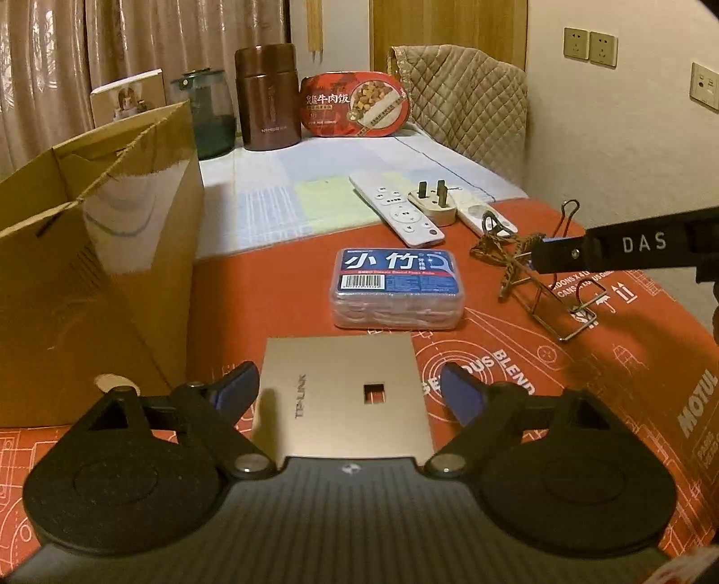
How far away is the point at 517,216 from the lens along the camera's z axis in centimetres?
34.6

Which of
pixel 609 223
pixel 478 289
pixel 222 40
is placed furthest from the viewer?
pixel 222 40

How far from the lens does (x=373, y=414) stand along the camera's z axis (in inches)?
6.24

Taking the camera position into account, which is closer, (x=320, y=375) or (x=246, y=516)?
(x=246, y=516)

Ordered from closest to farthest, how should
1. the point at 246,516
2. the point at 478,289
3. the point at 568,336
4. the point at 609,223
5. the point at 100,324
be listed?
the point at 246,516
the point at 100,324
the point at 568,336
the point at 478,289
the point at 609,223

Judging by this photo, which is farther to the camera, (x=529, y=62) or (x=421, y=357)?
(x=529, y=62)

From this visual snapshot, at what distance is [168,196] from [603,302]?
360 millimetres

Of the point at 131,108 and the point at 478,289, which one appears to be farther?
the point at 131,108

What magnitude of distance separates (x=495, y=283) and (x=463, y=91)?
639 mm

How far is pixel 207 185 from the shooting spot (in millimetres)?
436

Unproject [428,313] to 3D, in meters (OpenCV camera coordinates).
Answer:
(0.049, 0.018, 0.206)

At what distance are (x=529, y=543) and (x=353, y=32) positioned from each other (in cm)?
90.0

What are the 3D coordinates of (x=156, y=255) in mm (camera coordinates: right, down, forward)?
(-113, -17, 172)

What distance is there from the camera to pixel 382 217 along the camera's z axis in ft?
1.063

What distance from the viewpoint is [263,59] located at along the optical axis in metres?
0.457

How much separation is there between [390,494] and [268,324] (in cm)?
18.3

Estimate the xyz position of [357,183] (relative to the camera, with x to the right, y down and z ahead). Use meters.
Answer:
(0.008, -0.115, 0.366)

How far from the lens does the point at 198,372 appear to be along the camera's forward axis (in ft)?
0.620

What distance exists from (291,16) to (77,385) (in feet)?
4.876

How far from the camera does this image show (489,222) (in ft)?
0.989

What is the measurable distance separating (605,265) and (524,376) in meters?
0.100

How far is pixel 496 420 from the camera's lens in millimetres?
75

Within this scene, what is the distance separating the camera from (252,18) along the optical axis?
1.065 m
